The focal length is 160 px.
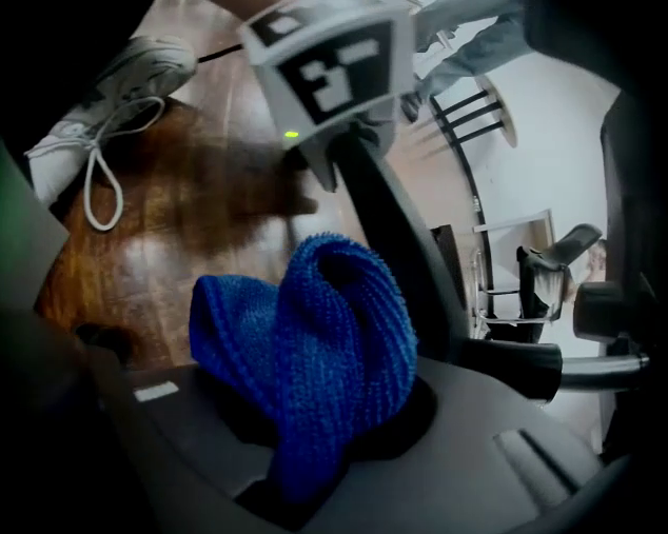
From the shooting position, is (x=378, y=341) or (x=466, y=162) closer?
(x=378, y=341)

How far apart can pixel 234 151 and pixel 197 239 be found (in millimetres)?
132

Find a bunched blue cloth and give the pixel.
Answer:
(313, 347)

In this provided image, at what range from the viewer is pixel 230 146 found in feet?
0.525

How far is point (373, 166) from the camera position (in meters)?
0.126

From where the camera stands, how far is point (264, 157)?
0.190 metres

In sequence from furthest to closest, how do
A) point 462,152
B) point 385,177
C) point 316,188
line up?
point 462,152, point 316,188, point 385,177

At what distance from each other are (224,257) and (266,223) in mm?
65

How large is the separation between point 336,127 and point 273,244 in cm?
14.6

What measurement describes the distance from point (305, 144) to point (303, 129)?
0.059 meters

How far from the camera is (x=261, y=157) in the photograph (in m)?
0.187

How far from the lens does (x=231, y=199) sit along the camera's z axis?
0.164m

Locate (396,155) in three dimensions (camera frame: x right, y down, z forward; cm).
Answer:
(20.3, -35.6, 42.5)

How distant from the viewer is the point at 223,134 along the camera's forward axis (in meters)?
0.153

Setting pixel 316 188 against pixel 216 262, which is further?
pixel 316 188

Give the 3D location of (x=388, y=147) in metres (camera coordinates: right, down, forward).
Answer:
(0.064, -0.137, 0.152)

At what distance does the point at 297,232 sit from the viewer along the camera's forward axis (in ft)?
0.699

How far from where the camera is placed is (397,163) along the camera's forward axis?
1.374 ft
